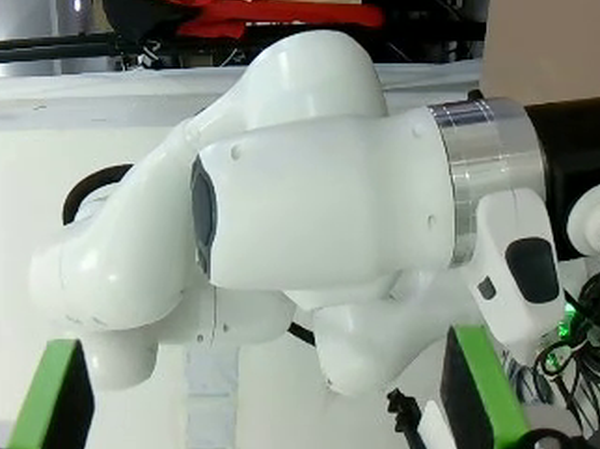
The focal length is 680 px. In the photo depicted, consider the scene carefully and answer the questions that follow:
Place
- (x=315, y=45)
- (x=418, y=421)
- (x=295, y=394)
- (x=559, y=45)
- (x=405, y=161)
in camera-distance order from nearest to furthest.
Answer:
1. (x=405, y=161)
2. (x=315, y=45)
3. (x=559, y=45)
4. (x=418, y=421)
5. (x=295, y=394)

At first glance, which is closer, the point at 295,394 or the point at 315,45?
the point at 315,45

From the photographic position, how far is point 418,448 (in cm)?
131.1

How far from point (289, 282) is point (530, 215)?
0.399 ft

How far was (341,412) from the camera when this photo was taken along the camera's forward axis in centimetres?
239.4

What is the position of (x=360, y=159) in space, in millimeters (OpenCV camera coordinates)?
(29, -30, 317)

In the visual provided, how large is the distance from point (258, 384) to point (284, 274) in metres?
2.014

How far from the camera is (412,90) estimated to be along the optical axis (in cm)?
214.9

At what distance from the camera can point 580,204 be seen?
30.1 centimetres

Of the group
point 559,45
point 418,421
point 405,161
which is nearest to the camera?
point 405,161

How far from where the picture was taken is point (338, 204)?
1.033 feet

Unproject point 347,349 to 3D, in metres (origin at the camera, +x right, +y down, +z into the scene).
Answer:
(0.058, 0.152, 0.815)

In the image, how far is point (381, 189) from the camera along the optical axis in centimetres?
31.5

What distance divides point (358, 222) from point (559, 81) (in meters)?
0.515

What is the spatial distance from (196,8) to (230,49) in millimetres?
179

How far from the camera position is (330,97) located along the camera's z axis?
425 mm

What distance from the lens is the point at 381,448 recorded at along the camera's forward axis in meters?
2.522

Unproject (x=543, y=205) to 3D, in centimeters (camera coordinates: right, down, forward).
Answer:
(11.6, -0.7, 31.0)

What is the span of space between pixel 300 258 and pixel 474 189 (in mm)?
89

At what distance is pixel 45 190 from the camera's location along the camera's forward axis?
6.016 ft

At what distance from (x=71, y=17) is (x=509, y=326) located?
632.6 cm
